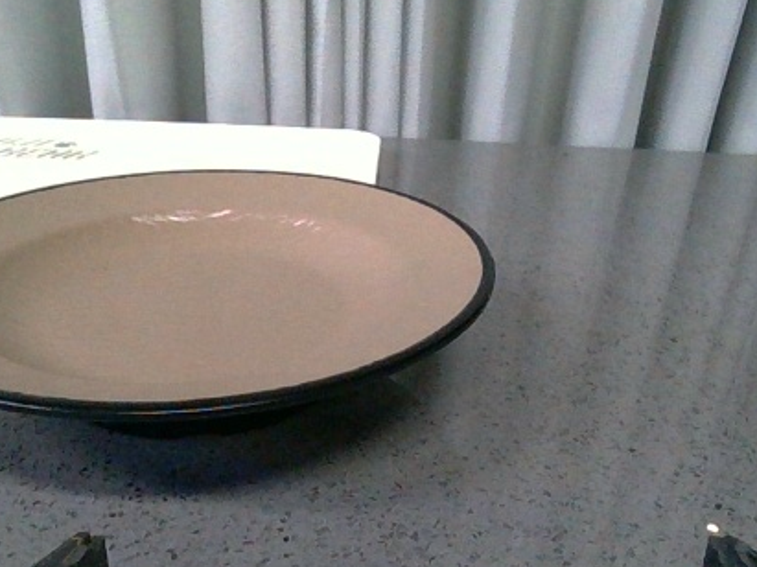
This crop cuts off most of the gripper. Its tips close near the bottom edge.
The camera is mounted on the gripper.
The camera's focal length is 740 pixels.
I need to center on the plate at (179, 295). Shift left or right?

Left

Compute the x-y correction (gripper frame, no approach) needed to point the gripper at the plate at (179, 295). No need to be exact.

Left: 7 cm and down: 5 cm

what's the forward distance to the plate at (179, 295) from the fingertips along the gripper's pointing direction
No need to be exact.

Around 21 cm

